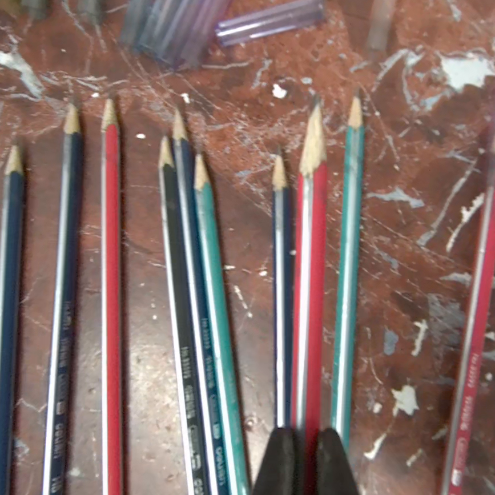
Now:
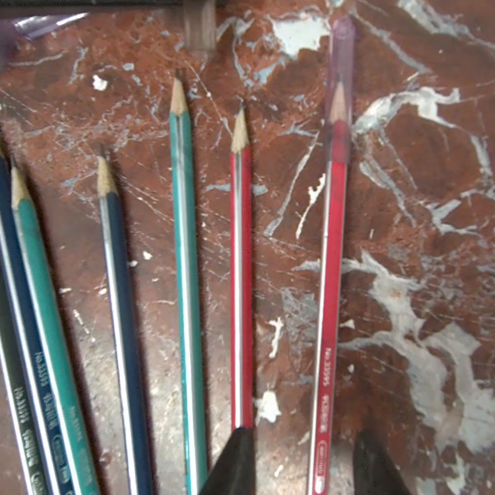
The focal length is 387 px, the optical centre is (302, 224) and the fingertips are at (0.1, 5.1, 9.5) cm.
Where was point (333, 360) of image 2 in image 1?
[477, 368]
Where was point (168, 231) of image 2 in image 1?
[328, 228]
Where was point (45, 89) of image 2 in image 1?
[230, 91]
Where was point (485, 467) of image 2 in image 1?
out of view
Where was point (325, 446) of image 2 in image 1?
[465, 443]
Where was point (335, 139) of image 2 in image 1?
out of view
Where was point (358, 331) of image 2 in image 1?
out of view
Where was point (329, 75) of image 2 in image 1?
[493, 111]
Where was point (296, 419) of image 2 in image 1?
[431, 415]
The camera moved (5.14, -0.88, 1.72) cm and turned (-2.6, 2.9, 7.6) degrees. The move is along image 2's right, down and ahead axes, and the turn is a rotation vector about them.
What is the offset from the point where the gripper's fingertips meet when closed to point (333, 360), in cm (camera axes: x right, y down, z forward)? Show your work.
Same point in image 1: (477, 368)
Lens distortion: small
With the camera's turn undone = (477, 368) rotated by (2.6, -2.9, -7.6) degrees = (467, 323)
Disparity in x = 467 − 333 = 134 px
Pixels from centre = 467 − 302 = 165 px
Depth = (focal length × move right − pixels from centre × move ahead) / disparity = (387 × 5.14 − 165 × 1.72) / 134 = (1989.18 − 283.8) / 134 = 1705.38 / 134 = 12.7 cm
Right of the camera ≈ 1.0 cm
Down from the camera ≈ 4.2 cm
From the fingertips = (right, down, depth) − fingertips = (1.0, 4.2, 12.7) − (0.1, 5.1, 9.5) = (0.9, -0.9, 3.2) cm
Between the fingers? no
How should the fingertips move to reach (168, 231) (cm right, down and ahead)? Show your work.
Same point in image 1: (328, 228)
Lens distortion: small
With the camera's turn undone = (328, 228) rotated by (2.6, -2.9, -7.6) degrees = (308, 208)
Disparity in x = 308 − 168 = 140 px
Pixels from centre = 308 − 302 = 6 px
Depth = (focal length × move right − pixels from centre × move ahead) / disparity = (387 × 5.14 − 6 × 1.72) / 140 = (1989.18 − 10.32) / 140 = 1978.86 / 140 = 14.1 cm
Right of the camera = (x − centre x) × depth / focal length = (168 − 302) × 14.1 / 387 = -4.9 cm
Down from the camera = (y − centre y) × depth / focal length = (231 − 224) × 14.1 / 387 = 0.3 cm
From the fingertips = (right, down, depth) − fingertips = (-4.9, 0.3, 14.1) − (0.1, 5.1, 9.5) = (-5.0, -4.8, 4.6) cm
Between the fingers? no
